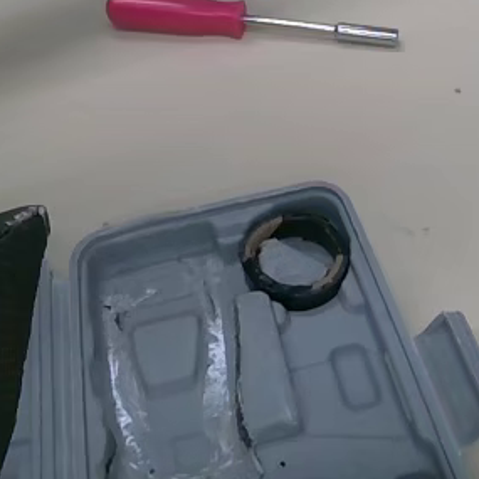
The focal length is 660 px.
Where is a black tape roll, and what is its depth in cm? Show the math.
Pixel: (313, 227)
Endpoints: (241, 262), (348, 262)
Apparent size = 348 - 241 = 107 px
Actual size ~ 4.3 cm
Distance from the camera = focal length * actual size / apparent size = 660 * 4.3 / 107 = 26.5 cm
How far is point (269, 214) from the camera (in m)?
0.282
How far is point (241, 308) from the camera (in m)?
0.252
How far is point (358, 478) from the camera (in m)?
0.214
